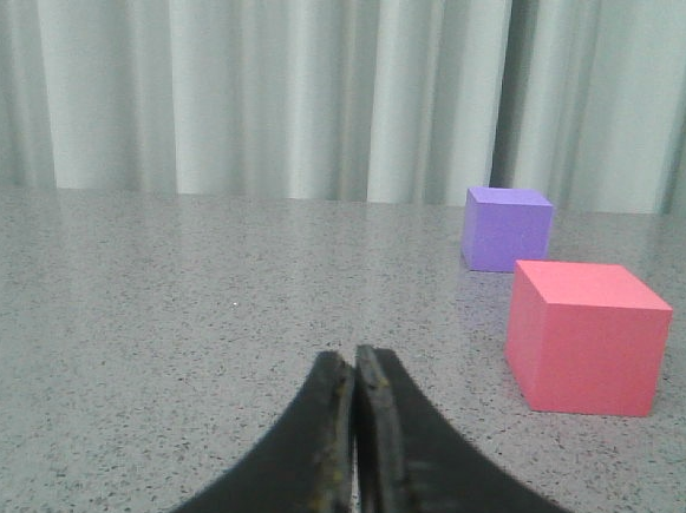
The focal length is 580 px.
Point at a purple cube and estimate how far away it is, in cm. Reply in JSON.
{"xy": [508, 221], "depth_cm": 47.4}
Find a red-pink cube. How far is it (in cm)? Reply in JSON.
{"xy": [589, 324], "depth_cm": 28.0}
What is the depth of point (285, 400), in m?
0.296
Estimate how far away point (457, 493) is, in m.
0.068
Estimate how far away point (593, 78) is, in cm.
69.3
